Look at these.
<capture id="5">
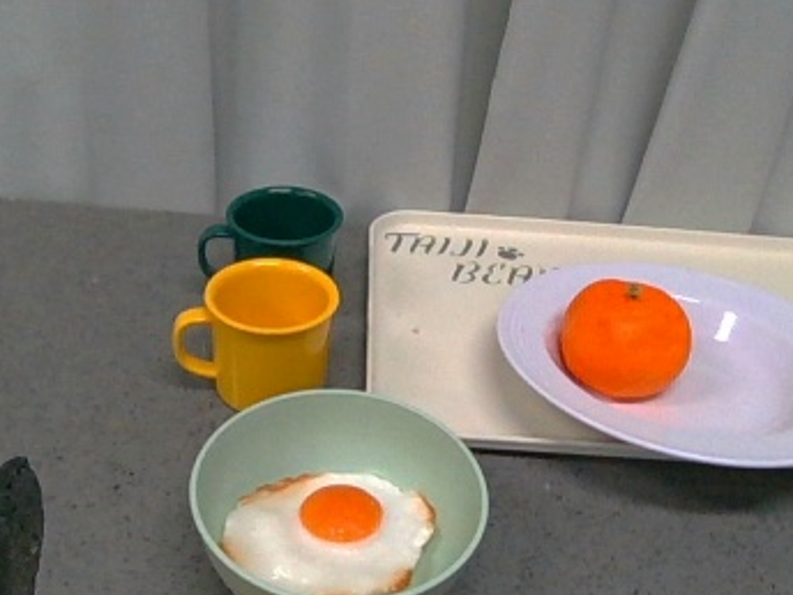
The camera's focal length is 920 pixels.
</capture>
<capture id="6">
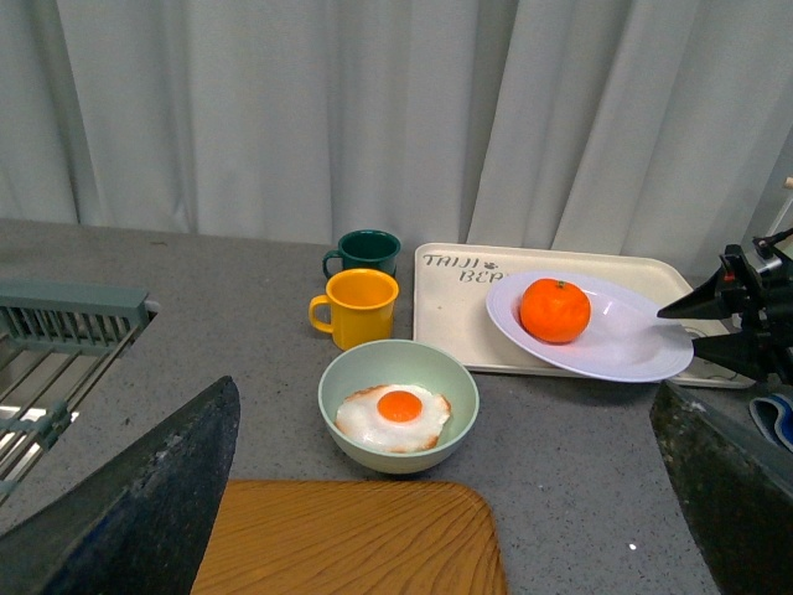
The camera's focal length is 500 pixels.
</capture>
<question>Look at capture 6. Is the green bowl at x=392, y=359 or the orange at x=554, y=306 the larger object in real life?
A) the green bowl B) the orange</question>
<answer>A</answer>
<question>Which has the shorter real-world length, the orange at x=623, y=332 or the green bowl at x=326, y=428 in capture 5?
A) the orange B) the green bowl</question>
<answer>A</answer>
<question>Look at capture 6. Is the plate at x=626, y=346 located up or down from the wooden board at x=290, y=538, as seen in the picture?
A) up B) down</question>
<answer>A</answer>
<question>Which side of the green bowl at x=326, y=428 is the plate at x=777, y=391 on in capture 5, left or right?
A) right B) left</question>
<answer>A</answer>
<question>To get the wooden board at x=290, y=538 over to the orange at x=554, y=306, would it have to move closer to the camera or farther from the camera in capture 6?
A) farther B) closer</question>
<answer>A</answer>
